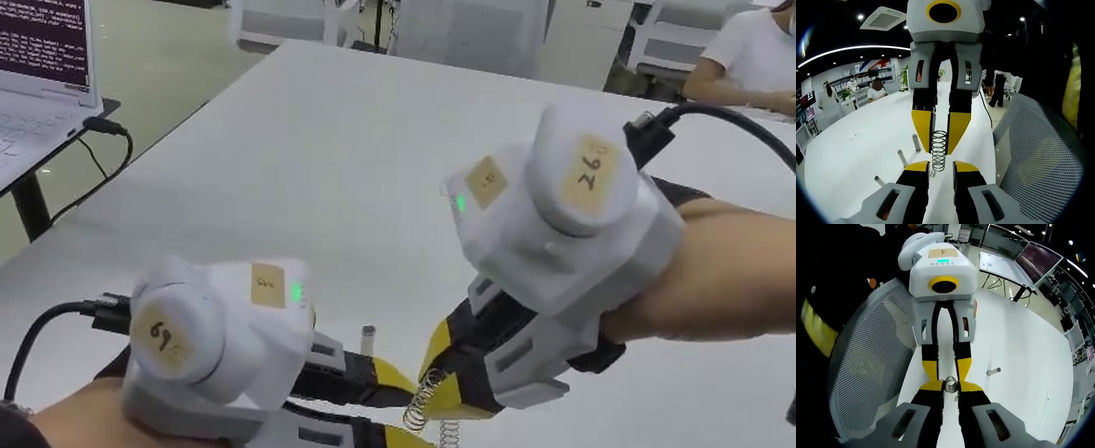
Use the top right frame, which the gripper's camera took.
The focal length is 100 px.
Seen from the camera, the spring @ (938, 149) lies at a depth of 10cm.
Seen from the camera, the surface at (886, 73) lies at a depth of 489cm.
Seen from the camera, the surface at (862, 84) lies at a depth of 337cm.
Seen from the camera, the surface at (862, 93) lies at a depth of 211cm.
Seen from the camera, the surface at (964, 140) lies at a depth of 31cm.
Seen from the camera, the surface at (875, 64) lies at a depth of 413cm.
